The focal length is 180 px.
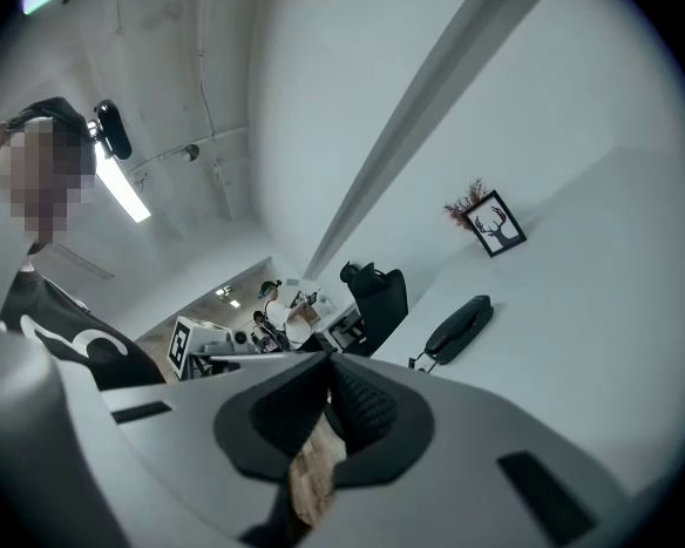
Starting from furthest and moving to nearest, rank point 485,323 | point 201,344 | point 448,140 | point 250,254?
1. point 250,254
2. point 448,140
3. point 485,323
4. point 201,344

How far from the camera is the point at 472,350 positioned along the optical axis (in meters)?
0.289

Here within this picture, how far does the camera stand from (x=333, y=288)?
2279 mm

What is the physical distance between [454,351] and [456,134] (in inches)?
32.78

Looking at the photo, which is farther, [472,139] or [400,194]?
[400,194]

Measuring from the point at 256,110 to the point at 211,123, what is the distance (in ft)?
1.396

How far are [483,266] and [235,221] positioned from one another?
3153mm

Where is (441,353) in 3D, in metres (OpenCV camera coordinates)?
(0.192, 0.156, 0.306)

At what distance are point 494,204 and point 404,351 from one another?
1.737 ft

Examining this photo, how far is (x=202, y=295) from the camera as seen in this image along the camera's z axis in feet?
6.783

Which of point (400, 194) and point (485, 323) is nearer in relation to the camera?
point (485, 323)

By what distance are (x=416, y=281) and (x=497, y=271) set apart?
76.0cm

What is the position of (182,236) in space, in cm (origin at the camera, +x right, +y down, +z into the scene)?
(-246.5, -56.6, 214.4)

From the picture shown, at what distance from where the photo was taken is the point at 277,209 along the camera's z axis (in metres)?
1.946

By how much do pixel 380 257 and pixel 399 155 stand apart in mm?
729

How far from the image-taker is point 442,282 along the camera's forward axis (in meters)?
0.699

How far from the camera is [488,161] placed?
1.759 ft

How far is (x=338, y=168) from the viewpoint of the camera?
988mm

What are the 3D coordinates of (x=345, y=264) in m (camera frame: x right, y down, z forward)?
(0.029, -0.094, 1.780)

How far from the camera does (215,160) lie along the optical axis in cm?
140.0

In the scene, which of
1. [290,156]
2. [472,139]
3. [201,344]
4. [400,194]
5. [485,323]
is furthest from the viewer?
[290,156]

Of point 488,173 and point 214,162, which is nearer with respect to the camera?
point 488,173

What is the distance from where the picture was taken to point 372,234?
1274 mm
